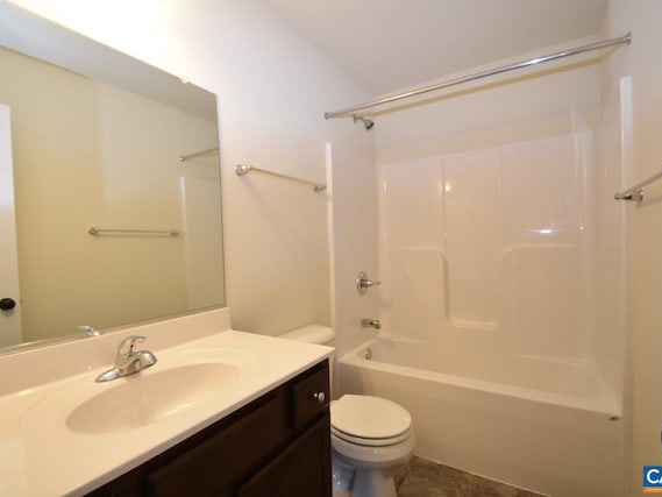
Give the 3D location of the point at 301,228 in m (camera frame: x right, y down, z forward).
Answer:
(-0.17, -0.11, 1.69)

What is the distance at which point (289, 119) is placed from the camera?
161 cm

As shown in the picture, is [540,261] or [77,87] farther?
[540,261]

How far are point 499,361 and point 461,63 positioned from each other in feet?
6.92

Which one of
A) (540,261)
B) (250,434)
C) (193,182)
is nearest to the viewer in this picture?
(250,434)

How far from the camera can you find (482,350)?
2090 millimetres

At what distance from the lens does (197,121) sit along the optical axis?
1189 millimetres

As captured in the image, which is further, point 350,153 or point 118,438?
point 350,153

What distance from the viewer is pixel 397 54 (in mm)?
1905

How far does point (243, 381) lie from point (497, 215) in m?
2.00

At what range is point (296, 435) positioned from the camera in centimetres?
84

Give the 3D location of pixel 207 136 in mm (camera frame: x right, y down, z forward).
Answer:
(-516, -467, 1226)

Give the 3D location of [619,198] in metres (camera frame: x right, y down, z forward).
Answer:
(1.19, -0.21, 1.18)

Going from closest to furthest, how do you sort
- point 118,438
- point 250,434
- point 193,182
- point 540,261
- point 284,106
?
point 118,438
point 250,434
point 193,182
point 284,106
point 540,261

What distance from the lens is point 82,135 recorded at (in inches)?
35.4

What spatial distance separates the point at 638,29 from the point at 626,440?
1662 mm

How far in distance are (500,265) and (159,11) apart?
229 cm

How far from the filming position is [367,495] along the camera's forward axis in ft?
4.03

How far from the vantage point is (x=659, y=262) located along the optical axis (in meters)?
0.96

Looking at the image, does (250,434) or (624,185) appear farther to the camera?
(624,185)

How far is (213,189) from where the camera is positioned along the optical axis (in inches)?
48.9

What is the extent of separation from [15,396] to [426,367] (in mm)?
2213

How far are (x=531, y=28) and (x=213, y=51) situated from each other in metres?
1.78
